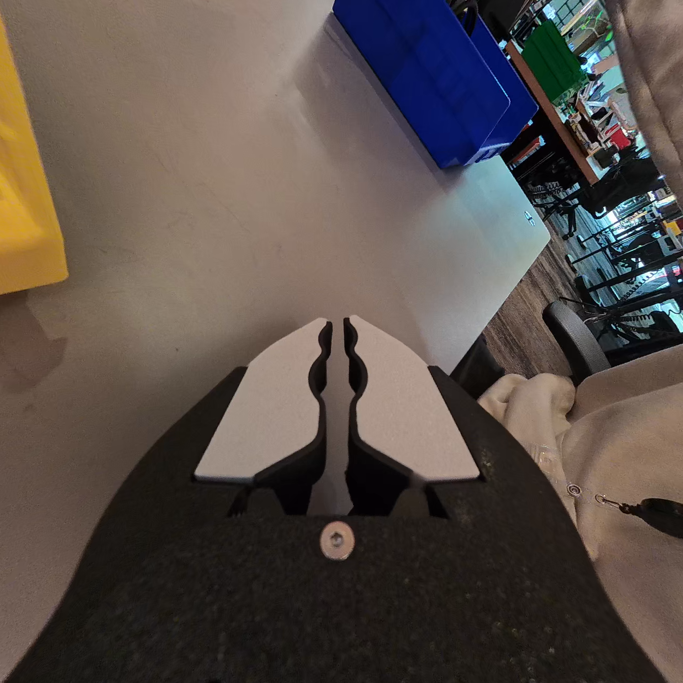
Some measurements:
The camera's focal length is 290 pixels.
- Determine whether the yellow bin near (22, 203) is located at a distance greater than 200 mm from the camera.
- No
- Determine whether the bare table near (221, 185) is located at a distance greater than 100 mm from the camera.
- Yes
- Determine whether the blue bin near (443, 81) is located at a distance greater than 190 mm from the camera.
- Yes
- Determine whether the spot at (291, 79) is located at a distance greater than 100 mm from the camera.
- Yes
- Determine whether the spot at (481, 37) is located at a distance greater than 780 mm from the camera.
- No
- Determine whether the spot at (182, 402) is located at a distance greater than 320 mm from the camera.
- No
